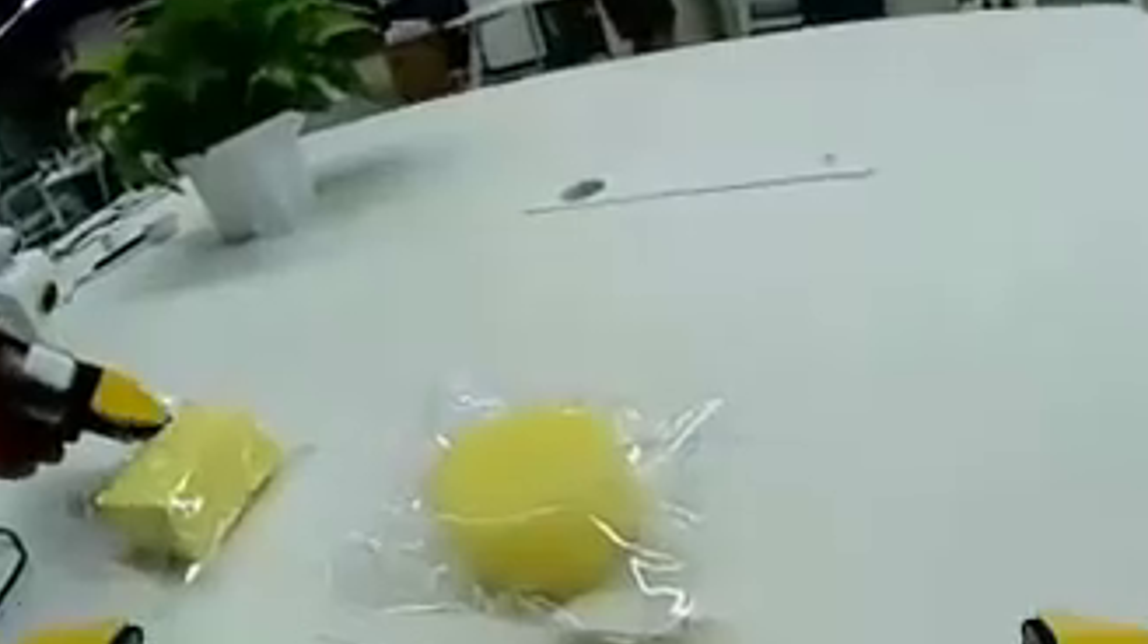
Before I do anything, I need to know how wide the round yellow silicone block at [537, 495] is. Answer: 7.9 cm.
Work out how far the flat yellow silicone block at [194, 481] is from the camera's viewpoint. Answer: 34.3 cm.
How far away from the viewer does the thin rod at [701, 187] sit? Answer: 56.8 cm.
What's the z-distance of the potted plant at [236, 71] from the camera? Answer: 73.5 cm.
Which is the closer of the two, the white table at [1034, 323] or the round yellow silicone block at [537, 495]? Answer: The round yellow silicone block.
